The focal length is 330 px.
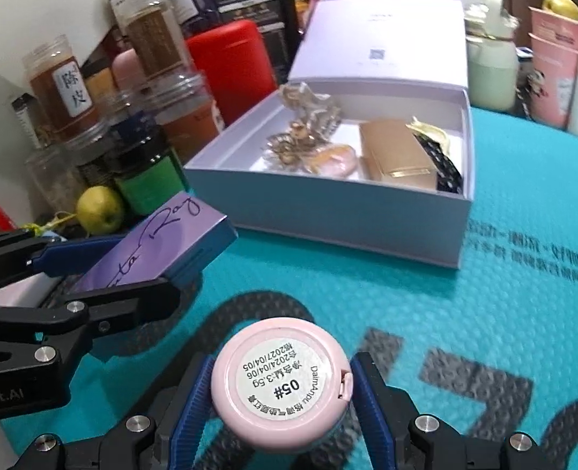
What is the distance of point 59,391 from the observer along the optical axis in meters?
0.072

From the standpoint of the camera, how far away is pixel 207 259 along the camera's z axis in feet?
0.482

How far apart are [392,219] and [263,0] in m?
0.401

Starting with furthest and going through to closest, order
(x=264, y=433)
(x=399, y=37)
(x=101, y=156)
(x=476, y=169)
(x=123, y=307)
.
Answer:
(x=399, y=37), (x=101, y=156), (x=476, y=169), (x=123, y=307), (x=264, y=433)

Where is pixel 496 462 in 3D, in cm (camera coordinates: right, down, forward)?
(5.4, 5.5, 5.6)

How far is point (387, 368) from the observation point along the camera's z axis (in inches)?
6.58

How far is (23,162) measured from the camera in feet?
1.082

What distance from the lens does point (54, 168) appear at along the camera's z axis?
330mm

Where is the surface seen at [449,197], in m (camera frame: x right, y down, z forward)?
(0.094, -0.024, 0.179)

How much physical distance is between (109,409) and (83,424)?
2.5cm

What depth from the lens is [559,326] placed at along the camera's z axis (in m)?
0.155

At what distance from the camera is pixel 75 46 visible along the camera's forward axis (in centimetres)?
29.5

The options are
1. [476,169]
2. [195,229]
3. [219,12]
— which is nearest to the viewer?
[195,229]

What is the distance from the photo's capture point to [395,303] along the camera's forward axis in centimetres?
19.7

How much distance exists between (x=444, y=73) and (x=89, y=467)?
1.407 feet

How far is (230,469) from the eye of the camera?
137mm

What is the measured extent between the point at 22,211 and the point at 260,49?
381mm

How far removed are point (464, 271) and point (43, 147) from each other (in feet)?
1.529

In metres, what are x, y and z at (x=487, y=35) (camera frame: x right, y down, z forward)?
(0.263, -0.275, 0.324)

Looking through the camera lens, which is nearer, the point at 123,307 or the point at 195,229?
the point at 123,307

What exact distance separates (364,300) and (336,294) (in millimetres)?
19

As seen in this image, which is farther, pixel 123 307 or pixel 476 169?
pixel 476 169

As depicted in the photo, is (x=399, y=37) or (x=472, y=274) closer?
(x=472, y=274)
